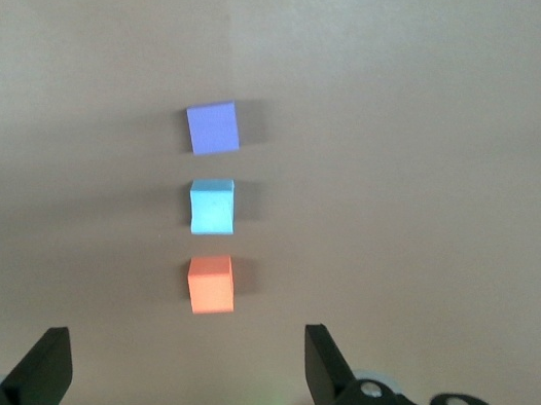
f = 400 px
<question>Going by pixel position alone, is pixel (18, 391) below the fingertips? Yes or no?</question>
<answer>Yes</answer>
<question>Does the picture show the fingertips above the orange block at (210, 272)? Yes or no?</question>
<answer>No</answer>
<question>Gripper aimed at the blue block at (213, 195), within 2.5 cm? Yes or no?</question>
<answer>Yes</answer>
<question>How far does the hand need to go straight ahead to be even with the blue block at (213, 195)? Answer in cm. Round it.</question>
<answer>39 cm</answer>
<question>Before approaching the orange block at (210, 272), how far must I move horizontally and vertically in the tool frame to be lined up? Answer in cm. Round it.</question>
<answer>Right 1 cm, down 12 cm</answer>
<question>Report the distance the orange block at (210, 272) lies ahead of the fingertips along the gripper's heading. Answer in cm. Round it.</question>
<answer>41 cm</answer>
